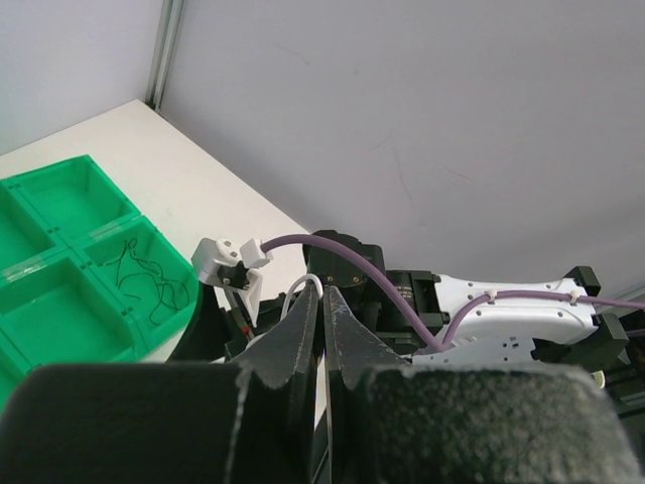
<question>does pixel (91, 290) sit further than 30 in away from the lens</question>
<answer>No.</answer>
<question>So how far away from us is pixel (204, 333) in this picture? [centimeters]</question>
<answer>Approximately 39.7 cm.</answer>
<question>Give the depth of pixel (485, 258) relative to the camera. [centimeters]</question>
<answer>Approximately 81.9 cm.</answer>
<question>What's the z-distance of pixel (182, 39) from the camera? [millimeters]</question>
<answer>Approximately 798 mm.</answer>
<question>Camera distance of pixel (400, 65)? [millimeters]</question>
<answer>Approximately 664 mm.</answer>
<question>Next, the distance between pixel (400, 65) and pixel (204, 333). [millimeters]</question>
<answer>Approximately 538 mm.</answer>
